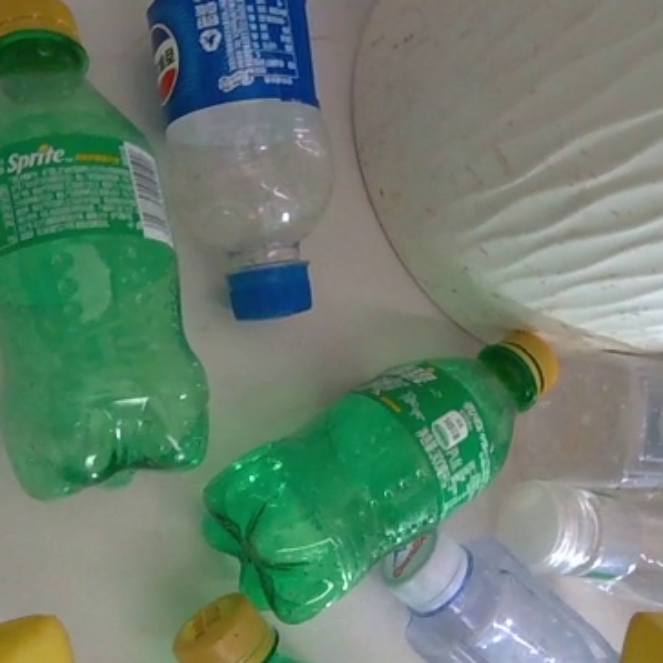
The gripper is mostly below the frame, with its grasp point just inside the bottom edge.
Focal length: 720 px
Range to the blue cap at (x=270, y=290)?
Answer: 25.8 centimeters.
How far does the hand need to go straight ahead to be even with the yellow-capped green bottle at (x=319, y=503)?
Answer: 12.3 centimeters.
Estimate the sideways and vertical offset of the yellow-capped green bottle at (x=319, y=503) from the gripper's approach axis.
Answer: 0.7 centimeters to the left, 6.3 centimeters down.
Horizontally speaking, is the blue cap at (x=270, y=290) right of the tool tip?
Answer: No.
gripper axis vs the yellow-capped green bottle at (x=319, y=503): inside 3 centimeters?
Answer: No.
